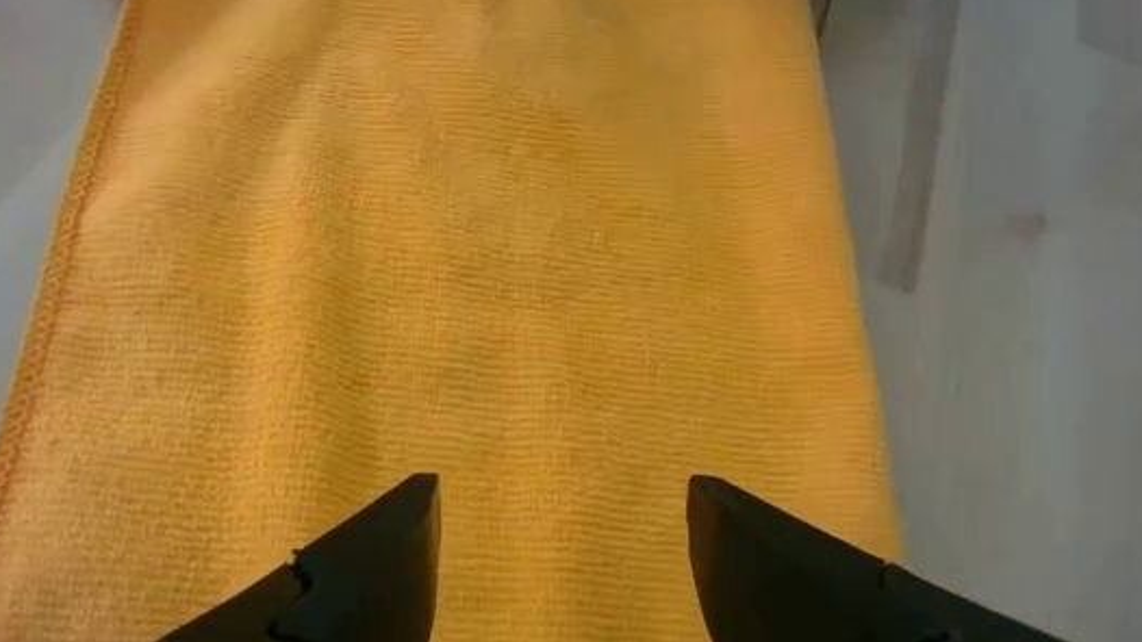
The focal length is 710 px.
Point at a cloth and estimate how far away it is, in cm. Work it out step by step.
Location: (448, 248)
Endpoints: (18, 374), (871, 374)
Size in the image = 871 - 18 = 853 px
True size ~ 19.0 cm
Distance = focal length * true size / size in the image = 710 * 19.0 / 853 = 15.8 cm
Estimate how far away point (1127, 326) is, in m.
0.194
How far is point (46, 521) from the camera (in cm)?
13.3
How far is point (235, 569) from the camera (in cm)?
13.4
